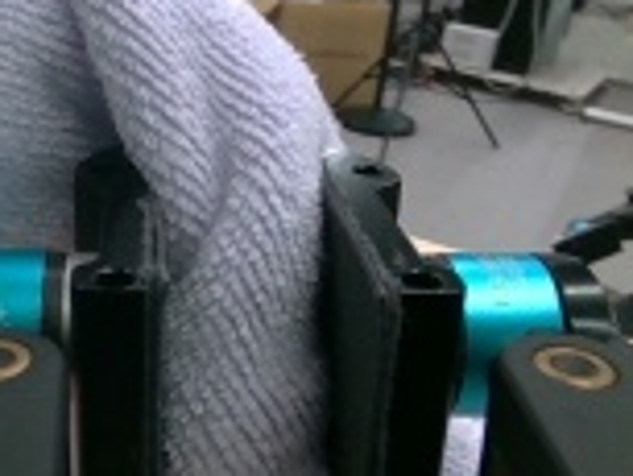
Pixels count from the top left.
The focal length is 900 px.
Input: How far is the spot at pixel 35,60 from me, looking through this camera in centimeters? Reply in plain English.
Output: Roughly 9.4 cm from the viewpoint.
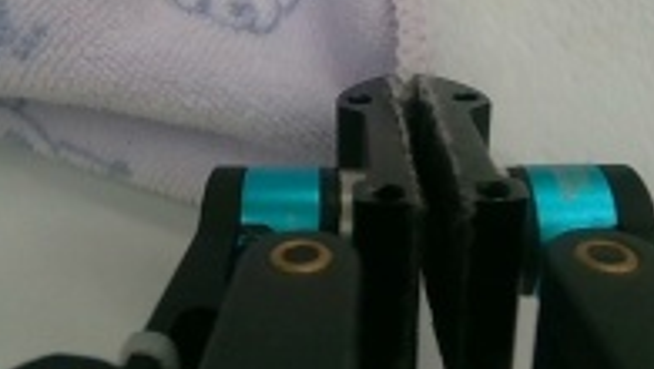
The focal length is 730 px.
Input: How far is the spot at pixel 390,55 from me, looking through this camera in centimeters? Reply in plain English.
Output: Roughly 11.2 cm from the viewpoint.
